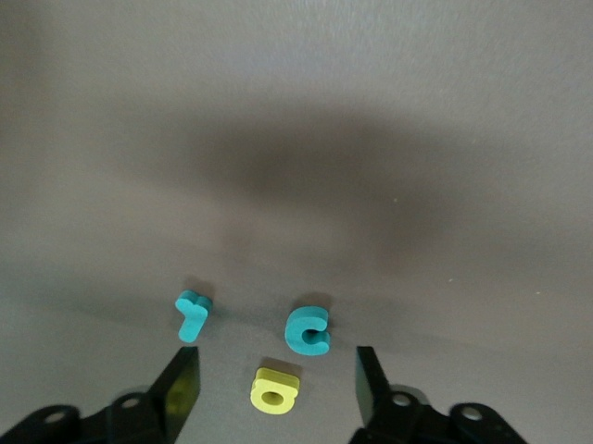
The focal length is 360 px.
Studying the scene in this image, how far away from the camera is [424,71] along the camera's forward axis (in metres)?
0.129

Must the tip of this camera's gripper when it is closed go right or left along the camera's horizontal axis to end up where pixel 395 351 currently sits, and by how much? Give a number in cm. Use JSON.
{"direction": "right", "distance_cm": 5.9}

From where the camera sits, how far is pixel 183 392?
0.137 metres

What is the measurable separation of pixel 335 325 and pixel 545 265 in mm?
98

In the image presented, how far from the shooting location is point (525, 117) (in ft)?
0.436

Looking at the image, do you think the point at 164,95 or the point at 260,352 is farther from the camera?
the point at 260,352

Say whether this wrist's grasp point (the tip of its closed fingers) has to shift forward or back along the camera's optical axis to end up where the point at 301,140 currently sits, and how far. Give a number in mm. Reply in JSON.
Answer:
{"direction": "back", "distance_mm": 22}

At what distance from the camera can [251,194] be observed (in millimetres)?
153

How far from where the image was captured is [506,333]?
0.173m

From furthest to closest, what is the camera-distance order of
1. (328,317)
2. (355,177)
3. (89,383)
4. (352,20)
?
(89,383)
(328,317)
(355,177)
(352,20)

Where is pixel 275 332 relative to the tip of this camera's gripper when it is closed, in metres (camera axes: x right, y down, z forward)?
(-0.002, -0.008, 0.018)

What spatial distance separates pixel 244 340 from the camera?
186mm

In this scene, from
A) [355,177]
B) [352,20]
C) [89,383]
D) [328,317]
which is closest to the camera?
[352,20]

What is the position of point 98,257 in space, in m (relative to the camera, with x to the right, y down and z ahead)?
(-0.096, 0.015, 0.171)

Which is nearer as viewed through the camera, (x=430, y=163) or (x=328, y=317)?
(x=430, y=163)

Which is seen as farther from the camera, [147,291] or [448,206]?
[147,291]

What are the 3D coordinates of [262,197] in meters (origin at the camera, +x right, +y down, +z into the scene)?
(-0.016, -0.012, 0.153)

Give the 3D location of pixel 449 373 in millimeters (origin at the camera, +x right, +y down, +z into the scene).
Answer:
(78, 77, 186)

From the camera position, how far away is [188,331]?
17.7 cm

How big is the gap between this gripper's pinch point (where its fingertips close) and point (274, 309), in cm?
2.5

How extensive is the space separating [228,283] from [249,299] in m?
0.013

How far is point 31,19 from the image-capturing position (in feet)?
0.429

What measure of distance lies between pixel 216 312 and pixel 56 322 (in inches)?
3.49

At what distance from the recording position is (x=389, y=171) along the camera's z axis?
0.145 metres

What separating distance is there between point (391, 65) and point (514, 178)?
6.7 centimetres

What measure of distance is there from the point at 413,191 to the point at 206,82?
0.092m

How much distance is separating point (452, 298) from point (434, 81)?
0.097 m
